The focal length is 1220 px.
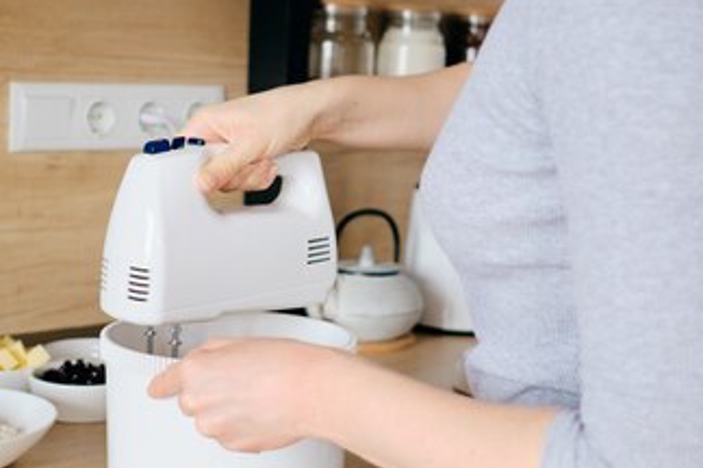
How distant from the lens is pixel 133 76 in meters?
1.64

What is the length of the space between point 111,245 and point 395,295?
70 centimetres

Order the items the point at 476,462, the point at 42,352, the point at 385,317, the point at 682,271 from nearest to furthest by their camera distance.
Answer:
the point at 682,271 < the point at 476,462 < the point at 42,352 < the point at 385,317

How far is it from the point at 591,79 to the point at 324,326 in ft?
2.00

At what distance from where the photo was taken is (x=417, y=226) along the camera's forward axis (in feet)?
5.88

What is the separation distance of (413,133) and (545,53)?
552mm

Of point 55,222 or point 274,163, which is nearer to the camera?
point 274,163

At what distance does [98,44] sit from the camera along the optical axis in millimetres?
1599

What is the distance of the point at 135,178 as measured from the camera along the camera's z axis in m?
1.00

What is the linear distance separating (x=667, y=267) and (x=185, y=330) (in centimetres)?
70

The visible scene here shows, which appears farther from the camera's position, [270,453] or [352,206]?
[352,206]

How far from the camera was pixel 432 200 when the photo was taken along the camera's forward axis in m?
0.78

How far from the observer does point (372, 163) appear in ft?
6.41

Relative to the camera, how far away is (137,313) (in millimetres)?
1002

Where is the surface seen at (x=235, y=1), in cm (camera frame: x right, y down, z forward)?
(-17, -34, 174)

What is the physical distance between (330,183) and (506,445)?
1.25m

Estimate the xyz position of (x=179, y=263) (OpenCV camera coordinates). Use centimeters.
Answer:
(-14, 2, 100)

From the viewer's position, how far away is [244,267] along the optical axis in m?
1.05

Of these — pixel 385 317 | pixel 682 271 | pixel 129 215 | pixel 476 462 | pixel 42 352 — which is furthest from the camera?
pixel 385 317

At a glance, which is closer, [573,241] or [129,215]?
[573,241]

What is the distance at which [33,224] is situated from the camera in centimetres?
157

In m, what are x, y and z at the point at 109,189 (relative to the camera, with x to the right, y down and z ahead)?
(-0.33, -0.06, 1.64)

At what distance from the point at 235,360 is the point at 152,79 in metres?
0.93
